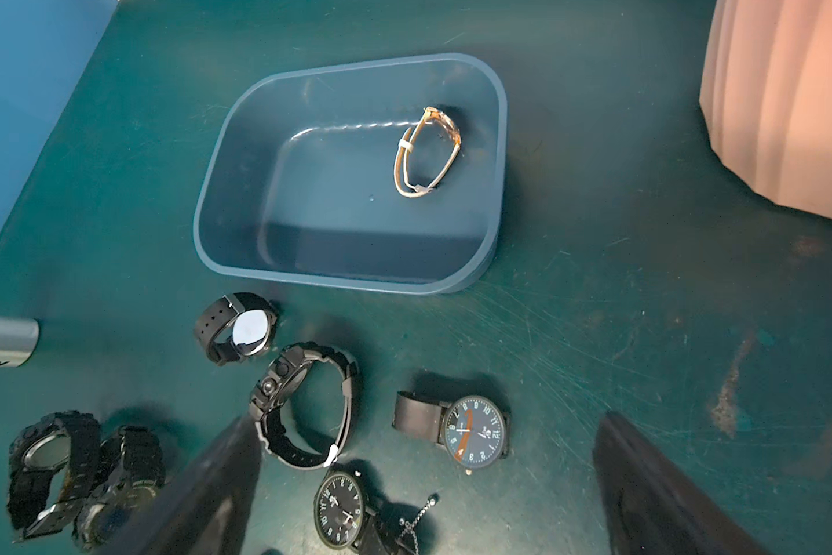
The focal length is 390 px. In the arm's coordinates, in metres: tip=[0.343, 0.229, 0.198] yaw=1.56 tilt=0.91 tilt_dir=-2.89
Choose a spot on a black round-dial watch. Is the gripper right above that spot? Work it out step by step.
Black round-dial watch: pixel (465, 426)
Spot straight below the gripper: (504, 421)
Error right in the picture ≈ -0.024 m
Error up in the picture ≈ -0.003 m
Picture right, in the arm's axes = (cos(yaw), sin(yaw)) = (cos(1.56), sin(1.56)) = (0.011, 1.000)
Picture up, in the arm's axes = (-sin(yaw), cos(yaw)) = (-1.000, 0.011)
Move = error right × picture right + error up × picture up = -0.024 × (0.011, 1.000) + (-0.003) × (-1.000, 0.011) = (0.003, -0.024) m
New position = tip + move = (0.343, 0.229) + (0.003, -0.024) = (0.346, 0.205) m
Length of the move = √(0.003² + (-0.024)²) = 0.024 m
Lined up (within 0.02 m)? 0.024 ≥ 0.02, so no
